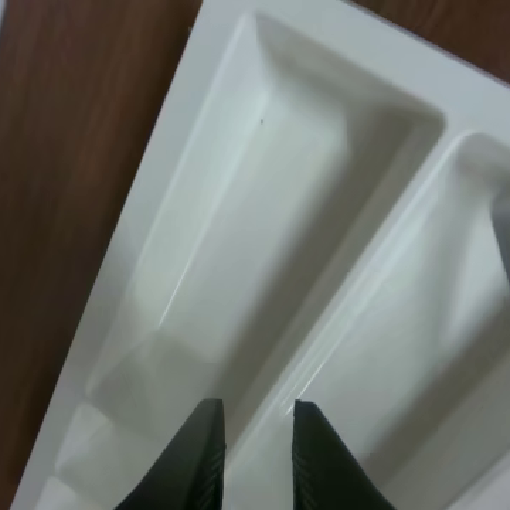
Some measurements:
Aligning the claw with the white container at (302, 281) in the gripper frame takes 2.8 cm right and 5.4 cm down.
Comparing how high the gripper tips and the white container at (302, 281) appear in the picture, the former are lower.
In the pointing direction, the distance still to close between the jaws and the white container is 16.4 cm.
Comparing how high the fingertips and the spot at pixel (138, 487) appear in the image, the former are higher.
